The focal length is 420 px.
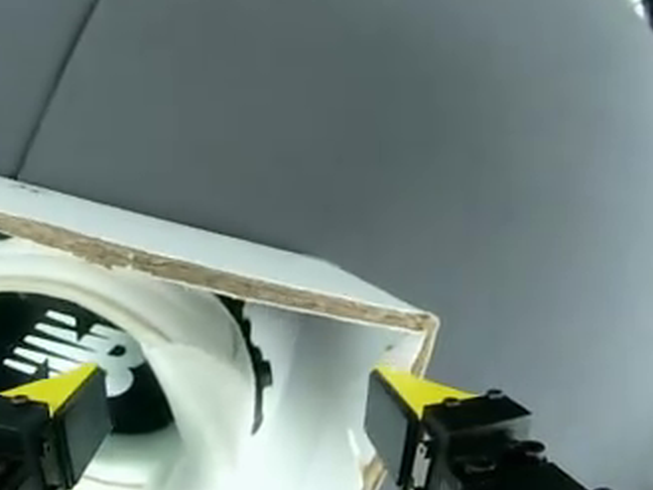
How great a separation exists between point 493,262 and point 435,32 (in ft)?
0.463

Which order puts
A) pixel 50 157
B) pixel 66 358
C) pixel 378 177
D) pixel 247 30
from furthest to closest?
1. pixel 378 177
2. pixel 247 30
3. pixel 50 157
4. pixel 66 358

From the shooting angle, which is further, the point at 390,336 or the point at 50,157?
the point at 50,157

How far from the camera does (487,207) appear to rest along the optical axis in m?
0.241

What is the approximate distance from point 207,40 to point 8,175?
0.394 feet

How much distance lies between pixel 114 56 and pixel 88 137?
42mm

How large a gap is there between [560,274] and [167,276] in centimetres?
27.5

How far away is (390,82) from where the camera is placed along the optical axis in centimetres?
21.3

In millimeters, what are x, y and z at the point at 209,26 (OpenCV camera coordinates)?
(-54, -108, 181)

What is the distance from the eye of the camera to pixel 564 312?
277mm

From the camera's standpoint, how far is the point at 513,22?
0.783ft

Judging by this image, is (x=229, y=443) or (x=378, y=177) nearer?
(x=229, y=443)

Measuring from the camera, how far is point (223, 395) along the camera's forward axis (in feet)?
0.353

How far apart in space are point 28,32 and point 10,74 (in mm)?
24

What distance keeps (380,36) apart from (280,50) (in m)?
0.058

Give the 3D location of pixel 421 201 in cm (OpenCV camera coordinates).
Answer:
(5.3, -2.3, 22.6)

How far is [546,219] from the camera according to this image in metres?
0.260

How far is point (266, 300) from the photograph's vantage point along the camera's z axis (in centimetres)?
10.0

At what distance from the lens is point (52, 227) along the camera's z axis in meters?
0.084

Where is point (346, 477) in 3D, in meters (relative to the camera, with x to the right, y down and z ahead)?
(0.010, 0.076, 0.124)

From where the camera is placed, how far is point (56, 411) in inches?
2.62

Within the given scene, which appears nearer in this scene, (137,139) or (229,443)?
(229,443)

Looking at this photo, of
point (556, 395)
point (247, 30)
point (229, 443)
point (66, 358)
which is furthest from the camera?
point (556, 395)
